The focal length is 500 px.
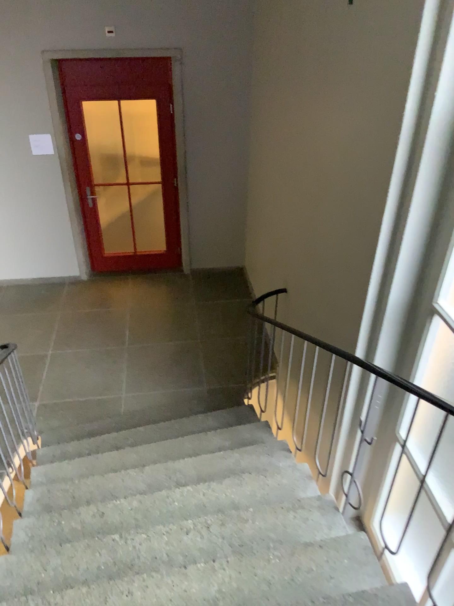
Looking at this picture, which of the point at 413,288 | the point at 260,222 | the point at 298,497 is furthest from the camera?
the point at 260,222

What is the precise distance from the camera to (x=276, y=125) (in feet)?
13.6

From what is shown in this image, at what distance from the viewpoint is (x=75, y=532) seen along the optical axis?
8.13ft

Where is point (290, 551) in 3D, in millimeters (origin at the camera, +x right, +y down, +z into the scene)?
(284, 1117, 2207)

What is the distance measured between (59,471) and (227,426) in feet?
3.87

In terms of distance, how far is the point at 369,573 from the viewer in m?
2.01

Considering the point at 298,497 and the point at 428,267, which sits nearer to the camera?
the point at 428,267

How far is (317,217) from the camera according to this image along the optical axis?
3277 mm

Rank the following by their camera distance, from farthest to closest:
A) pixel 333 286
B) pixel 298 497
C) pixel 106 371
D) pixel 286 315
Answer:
1. pixel 106 371
2. pixel 286 315
3. pixel 333 286
4. pixel 298 497

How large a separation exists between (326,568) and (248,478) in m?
0.86

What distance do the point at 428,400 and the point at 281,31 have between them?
2992 mm

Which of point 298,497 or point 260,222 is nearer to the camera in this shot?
point 298,497

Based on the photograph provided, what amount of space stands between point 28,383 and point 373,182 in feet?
11.1

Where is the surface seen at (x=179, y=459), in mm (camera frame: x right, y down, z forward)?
(-291, 1022, 3164)

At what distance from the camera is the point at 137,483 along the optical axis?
293 cm

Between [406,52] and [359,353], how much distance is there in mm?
1392

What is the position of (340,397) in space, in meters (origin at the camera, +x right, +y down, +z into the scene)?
(0.61, 0.54, 2.69)

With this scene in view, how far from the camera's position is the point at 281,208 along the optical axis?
13.7ft

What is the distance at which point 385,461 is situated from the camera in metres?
2.91

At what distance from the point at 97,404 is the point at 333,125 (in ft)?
9.52

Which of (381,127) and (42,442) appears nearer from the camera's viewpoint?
(381,127)

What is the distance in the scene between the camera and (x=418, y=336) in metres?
2.50

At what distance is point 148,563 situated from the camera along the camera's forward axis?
2176 mm
